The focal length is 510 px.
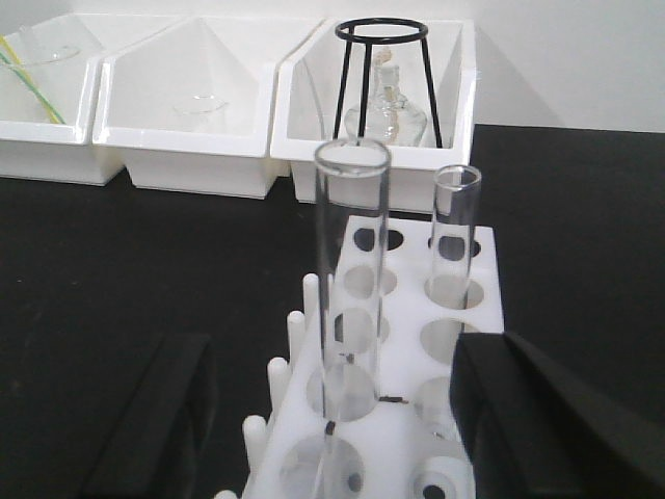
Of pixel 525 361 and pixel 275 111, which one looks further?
pixel 275 111

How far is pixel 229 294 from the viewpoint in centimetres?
35.2

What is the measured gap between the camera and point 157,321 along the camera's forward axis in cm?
33.2

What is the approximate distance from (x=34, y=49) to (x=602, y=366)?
0.589m

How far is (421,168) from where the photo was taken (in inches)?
15.20

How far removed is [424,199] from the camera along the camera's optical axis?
42.1 cm

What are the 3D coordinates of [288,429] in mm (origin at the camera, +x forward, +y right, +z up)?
(152, -12, -58)

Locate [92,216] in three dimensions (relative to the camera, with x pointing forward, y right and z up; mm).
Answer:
(444, -203, 14)

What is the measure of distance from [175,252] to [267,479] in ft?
0.922

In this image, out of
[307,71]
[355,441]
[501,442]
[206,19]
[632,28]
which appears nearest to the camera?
[501,442]

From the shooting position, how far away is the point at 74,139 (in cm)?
44.0

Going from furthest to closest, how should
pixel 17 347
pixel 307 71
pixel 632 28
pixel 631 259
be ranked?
pixel 632 28 → pixel 307 71 → pixel 631 259 → pixel 17 347

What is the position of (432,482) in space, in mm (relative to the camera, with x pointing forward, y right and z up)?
(139, 27, -67)

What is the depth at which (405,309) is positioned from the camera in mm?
195

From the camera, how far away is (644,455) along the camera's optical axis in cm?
6.7

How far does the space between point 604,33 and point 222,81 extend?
0.416 meters

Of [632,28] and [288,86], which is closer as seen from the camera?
[288,86]

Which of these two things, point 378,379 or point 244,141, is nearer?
point 378,379

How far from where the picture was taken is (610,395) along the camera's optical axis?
0.910 ft

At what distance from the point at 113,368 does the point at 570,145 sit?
479 millimetres

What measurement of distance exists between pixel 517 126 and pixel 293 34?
0.894ft

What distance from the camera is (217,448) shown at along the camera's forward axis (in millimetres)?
254

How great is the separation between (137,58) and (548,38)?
1.337 ft
